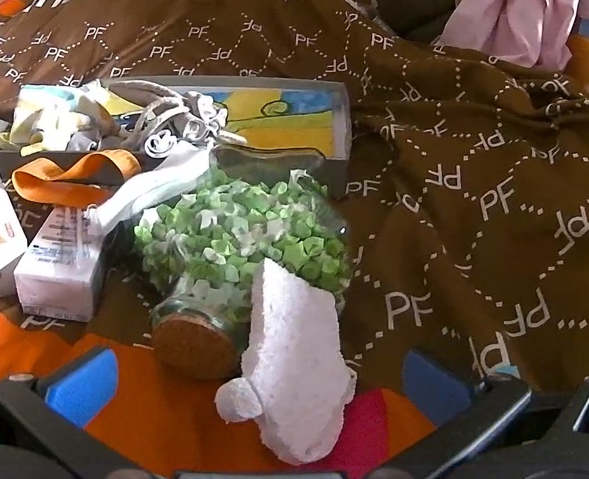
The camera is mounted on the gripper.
What is the direct line distance between point (159, 73) and point (529, 158), in cm? -> I get 51.9 centimeters.
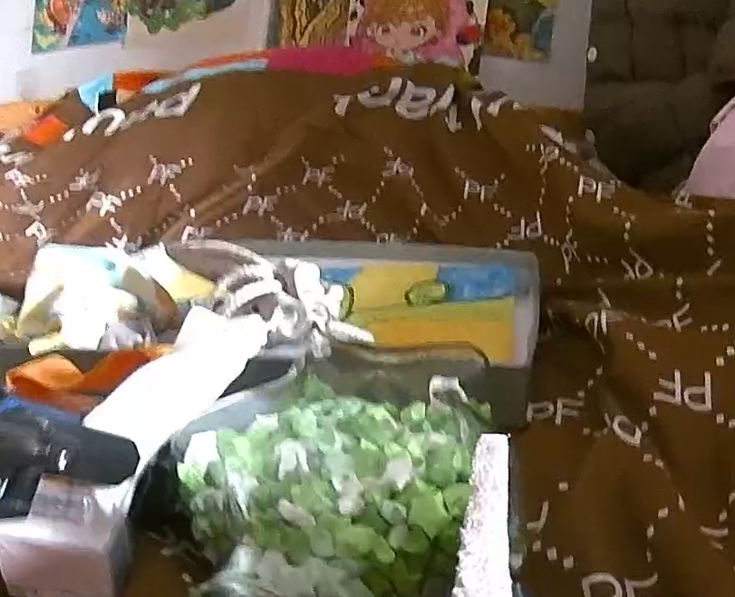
What is the direct line distance between point (413, 534) and point (92, 157), in cm? -> I get 72.0 centimeters.
